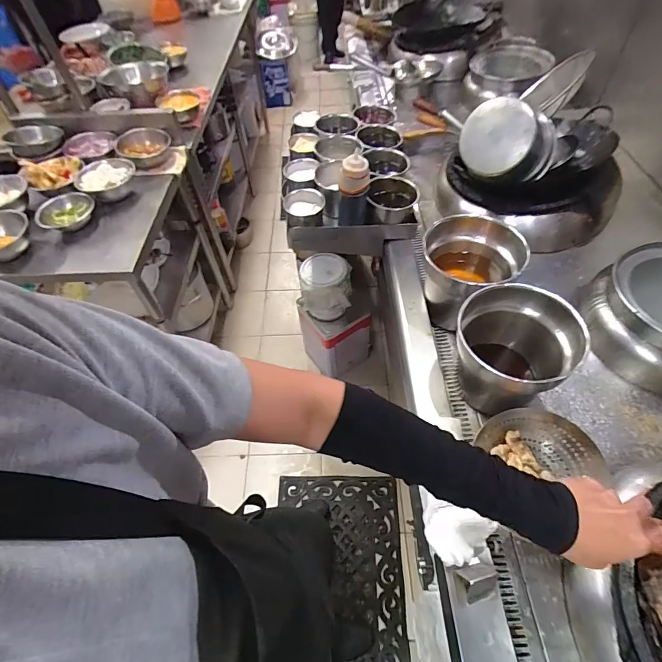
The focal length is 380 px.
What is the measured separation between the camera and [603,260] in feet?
3.497

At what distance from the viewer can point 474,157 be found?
0.998 meters

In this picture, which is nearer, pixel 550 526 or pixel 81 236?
pixel 550 526

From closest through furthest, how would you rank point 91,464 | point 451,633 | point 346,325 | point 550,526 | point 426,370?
point 91,464
point 550,526
point 451,633
point 426,370
point 346,325

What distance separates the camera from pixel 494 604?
2.007 feet

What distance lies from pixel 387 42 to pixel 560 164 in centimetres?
143.0

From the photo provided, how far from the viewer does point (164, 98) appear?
4.950ft

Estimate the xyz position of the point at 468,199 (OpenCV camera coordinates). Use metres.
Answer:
(0.425, -0.406, 1.176)

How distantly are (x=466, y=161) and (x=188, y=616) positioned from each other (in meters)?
1.107

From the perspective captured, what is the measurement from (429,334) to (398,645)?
100.3 centimetres

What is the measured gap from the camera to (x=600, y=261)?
1066mm

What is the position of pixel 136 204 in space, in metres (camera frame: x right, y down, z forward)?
(-0.607, -0.394, 1.187)

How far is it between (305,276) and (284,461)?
756 millimetres

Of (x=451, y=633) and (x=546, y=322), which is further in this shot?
(x=546, y=322)

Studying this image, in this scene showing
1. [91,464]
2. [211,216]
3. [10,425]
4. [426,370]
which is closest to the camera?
[10,425]

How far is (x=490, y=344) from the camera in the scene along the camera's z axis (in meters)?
0.949

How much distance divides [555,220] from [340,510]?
120.4cm

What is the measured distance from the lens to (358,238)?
44.60 inches

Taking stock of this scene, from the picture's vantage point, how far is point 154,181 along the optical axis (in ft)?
4.150

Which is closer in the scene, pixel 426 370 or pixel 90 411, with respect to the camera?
pixel 90 411

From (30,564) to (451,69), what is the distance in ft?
6.848

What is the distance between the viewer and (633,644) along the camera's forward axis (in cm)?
55.4

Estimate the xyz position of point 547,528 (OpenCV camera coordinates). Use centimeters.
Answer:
(21.8, 19.8, 38.2)
